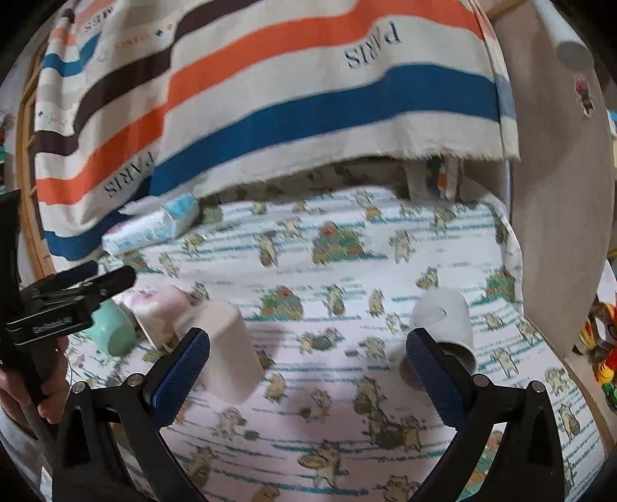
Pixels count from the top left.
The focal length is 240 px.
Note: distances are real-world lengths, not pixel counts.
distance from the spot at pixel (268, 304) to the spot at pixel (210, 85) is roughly 38.6 cm
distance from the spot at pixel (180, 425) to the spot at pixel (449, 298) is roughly 34.6 cm
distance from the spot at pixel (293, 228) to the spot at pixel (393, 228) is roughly 14.4 cm
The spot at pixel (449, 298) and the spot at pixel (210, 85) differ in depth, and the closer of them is the spot at pixel (449, 298).
